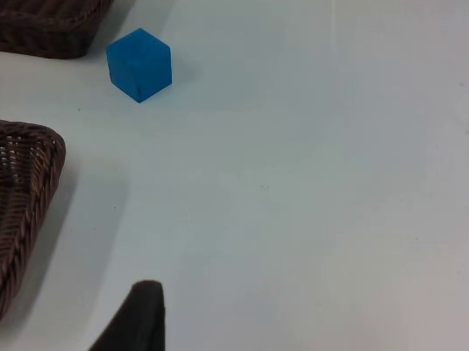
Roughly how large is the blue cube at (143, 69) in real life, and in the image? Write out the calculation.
True size ≈ 6.5 cm
Endpoints: (125, 37), (156, 92)
Size in the image = √((156 − 125)² + (92 − 37)²) = 63 px
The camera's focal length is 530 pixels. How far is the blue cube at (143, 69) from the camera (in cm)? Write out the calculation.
Distance from the camera = focal length × true size / size in the image = 530 × 6.5 / 63 = 54.7 cm
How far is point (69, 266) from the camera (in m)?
0.443
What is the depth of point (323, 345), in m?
0.395
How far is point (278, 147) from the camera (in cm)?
52.7
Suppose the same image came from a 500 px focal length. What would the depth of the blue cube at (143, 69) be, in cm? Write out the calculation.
Distance from the camera = focal length × true size / size in the image = 500 × 6.5 / 63 = 51.6 cm
